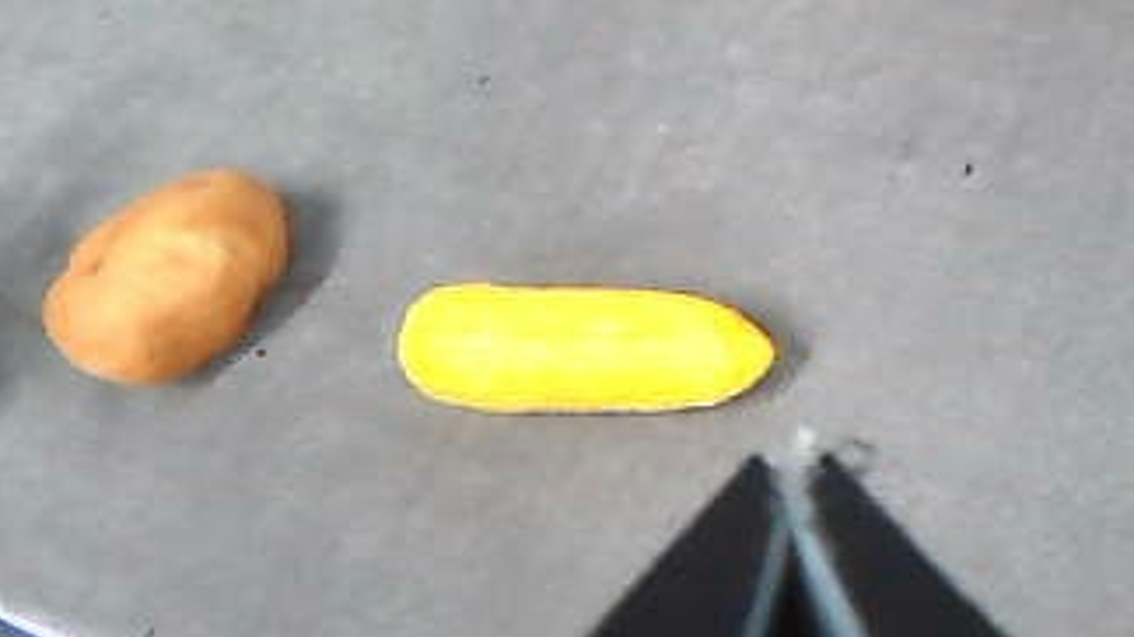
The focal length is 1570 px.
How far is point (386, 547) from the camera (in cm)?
54.7
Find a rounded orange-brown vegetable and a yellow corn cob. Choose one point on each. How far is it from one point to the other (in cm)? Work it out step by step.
Rounded orange-brown vegetable: at (159, 295), depth ≈ 57.5 cm
Yellow corn cob: at (477, 348), depth ≈ 53.3 cm
Difference across the image ≈ 12.4 cm
Depth difference = 57.5 - 53.3 = 4.2 cm
Distance = sqrt(difference across the image^2 + depth difference^2) = sqrt(12.4^2 + 4.2^2) = 13.1 cm
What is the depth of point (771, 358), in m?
0.527
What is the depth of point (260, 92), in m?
0.688
